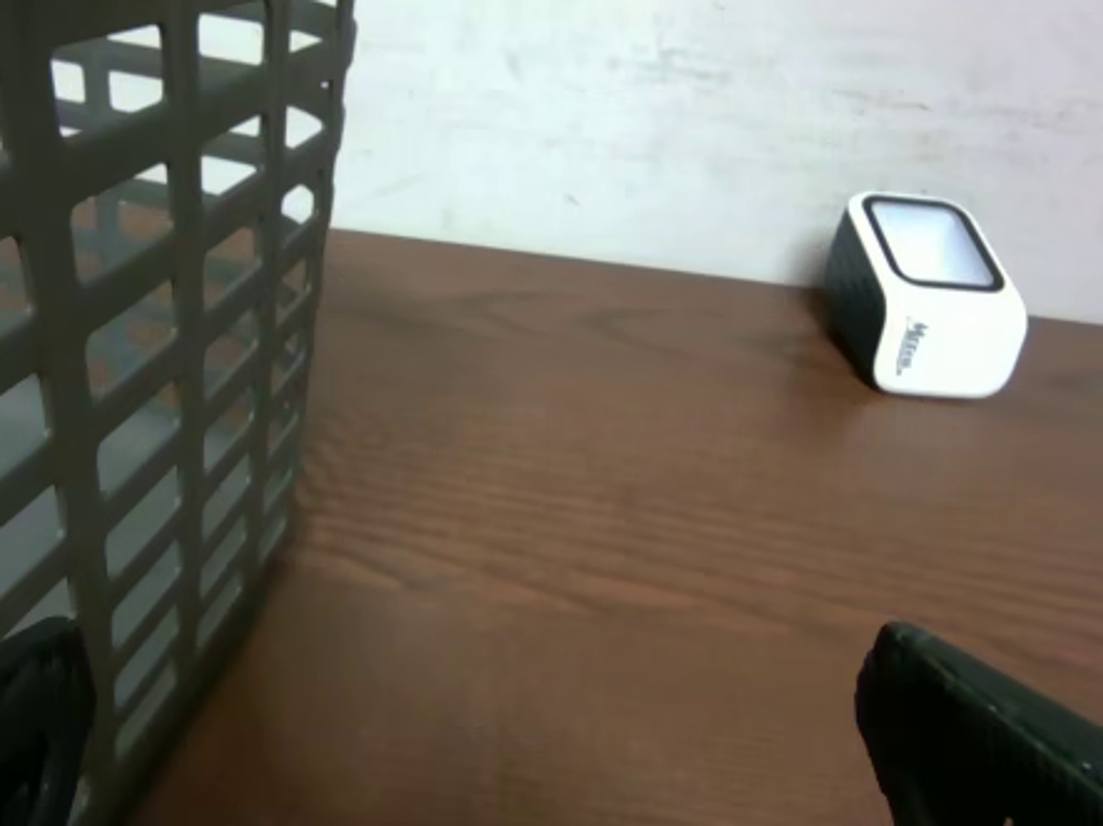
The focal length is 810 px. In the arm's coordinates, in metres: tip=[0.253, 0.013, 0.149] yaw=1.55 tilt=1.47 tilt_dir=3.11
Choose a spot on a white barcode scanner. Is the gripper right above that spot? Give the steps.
White barcode scanner: at (922, 294)
Spot straight below the gripper: below the image
Error right in the image ≈ 0.267 m
Error up in the image ≈ 0.351 m
Image right, in the arm's axes = (cos(yaw), sin(yaw)) = (cos(1.55), sin(1.55)) = (0.021, 1.000)
Image up, in the arm's axes = (-sin(yaw), cos(yaw)) = (-1.000, 0.021)
Move = error right × image right + error up × image up = 0.267 × (0.021, 1.000) + 0.351 × (-1.000, 0.021) = (-0.345, 0.274) m
Goal = tip + move = (0.253, 0.013) + (-0.345, 0.274) = (-0.092, 0.287) m
Length of the move = √((-0.345)² + 0.274²) = 0.441 m
Lined up (within 0.02 m)? 0.441 ≥ 0.02, so no
